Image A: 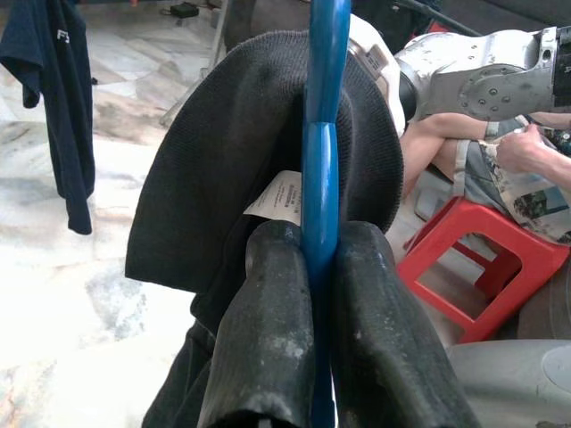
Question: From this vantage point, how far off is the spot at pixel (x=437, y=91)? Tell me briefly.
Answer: Close to 0.281 metres.

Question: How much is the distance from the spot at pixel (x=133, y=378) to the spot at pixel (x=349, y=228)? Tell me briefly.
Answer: Straight line: 0.887 metres.

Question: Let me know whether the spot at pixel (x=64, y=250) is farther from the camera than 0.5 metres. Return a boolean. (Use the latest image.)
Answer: True

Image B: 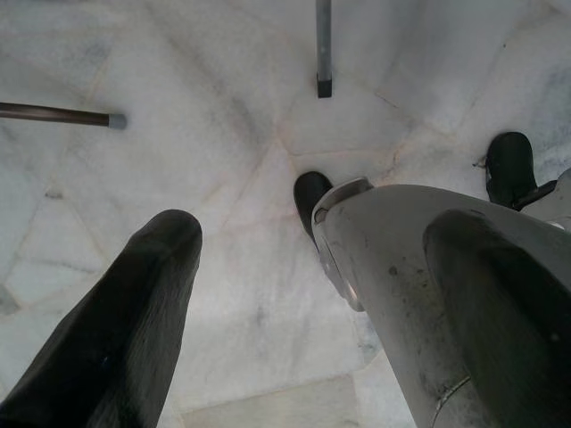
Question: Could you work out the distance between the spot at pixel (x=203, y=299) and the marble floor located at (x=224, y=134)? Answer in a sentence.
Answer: It comes to 0.292 metres.

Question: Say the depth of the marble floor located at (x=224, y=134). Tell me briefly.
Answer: Maybe 0.579 metres.

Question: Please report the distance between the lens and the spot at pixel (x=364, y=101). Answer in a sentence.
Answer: The depth is 0.567 metres.

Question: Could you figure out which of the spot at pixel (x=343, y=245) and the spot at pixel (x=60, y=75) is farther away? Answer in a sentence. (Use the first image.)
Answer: It's the spot at pixel (x=60, y=75).

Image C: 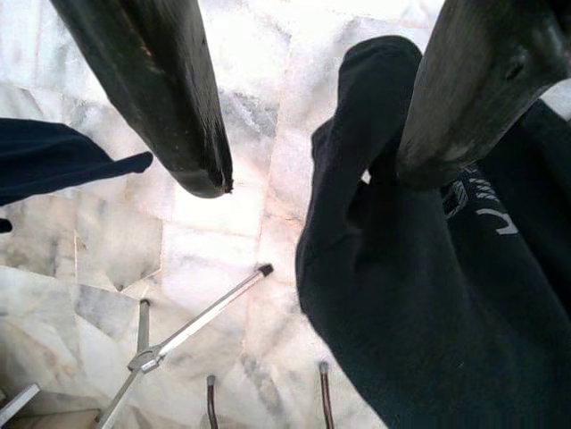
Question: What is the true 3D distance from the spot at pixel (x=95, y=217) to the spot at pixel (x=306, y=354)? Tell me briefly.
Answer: 0.755 metres or so.

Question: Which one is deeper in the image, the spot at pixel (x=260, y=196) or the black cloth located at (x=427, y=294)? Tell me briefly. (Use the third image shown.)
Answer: The spot at pixel (x=260, y=196), by depth.

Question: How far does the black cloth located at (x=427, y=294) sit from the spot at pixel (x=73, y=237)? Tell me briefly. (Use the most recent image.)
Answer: approx 1.254 metres

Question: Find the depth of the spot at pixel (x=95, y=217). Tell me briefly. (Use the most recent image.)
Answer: Looks like 1.068 metres.

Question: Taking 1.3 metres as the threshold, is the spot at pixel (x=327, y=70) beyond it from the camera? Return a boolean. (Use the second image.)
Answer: False

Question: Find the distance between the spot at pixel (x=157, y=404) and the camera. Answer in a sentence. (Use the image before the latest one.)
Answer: The camera is 0.074 metres from the spot at pixel (x=157, y=404).

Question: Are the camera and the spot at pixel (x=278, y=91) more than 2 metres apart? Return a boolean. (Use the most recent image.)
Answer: False

